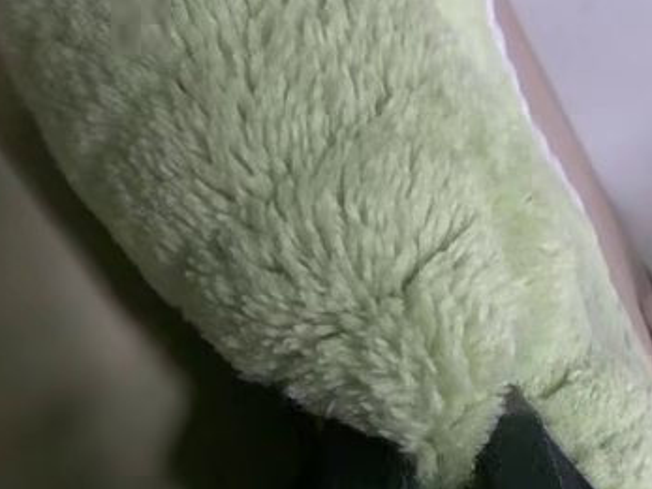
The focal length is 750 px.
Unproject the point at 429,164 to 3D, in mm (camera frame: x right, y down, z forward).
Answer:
(10, -8, 76)

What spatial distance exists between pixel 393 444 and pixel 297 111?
33mm

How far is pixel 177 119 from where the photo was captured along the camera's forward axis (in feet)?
0.243

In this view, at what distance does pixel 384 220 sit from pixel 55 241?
0.038 metres

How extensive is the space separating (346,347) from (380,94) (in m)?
0.026

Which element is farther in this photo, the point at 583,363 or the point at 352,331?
the point at 583,363

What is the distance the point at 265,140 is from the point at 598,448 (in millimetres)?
54

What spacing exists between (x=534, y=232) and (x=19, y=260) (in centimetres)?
5.7

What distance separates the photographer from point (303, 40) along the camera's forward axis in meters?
0.076

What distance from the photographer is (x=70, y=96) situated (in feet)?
0.259

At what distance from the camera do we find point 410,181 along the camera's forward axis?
0.073m

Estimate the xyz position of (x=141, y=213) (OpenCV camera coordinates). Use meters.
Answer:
(-0.019, -0.003, 0.076)

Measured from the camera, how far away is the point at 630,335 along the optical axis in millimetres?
120

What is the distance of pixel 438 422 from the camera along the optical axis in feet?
0.220

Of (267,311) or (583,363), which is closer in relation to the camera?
(267,311)

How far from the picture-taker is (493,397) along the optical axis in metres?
0.070

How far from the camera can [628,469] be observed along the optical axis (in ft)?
0.297

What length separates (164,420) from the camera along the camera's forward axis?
8.3cm

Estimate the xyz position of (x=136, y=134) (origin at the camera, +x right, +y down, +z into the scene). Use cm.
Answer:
(-1.9, -1.1, 7.6)
